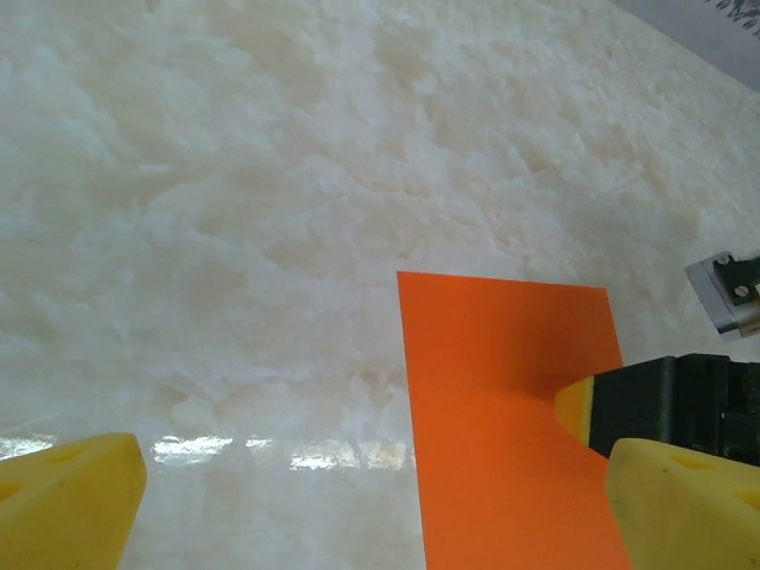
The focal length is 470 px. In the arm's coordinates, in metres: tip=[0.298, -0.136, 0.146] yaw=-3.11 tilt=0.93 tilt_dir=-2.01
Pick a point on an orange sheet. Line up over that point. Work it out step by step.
Orange sheet: at (499, 405)
Where the gripper would land: (218, 455)
Gap right in the picture ≈ 0.160 m
Gap up in the picture ≈ 0.029 m
Picture right, in the arm's axes = (cos(yaw), sin(yaw)) = (cos(-3.11), sin(-3.11)) = (-1.000, -0.032)
Picture up, in the arm's axes = (-sin(yaw), cos(yaw)) = (0.032, -1.000)
Move = gap right * picture right + gap up * picture up = 0.160 * (-1.000, -0.032) + 0.029 * (0.032, -1.000) = (-0.159, -0.034) m
New position = tip + move = (0.298, -0.136) + (-0.159, -0.034) = (0.139, -0.170) m
Length of the move = sqrt((-0.159)^2 + (-0.034)^2) = 0.163 m
Lined up to begin with (within 0.02 m)? 0.163 >= 0.02, so no
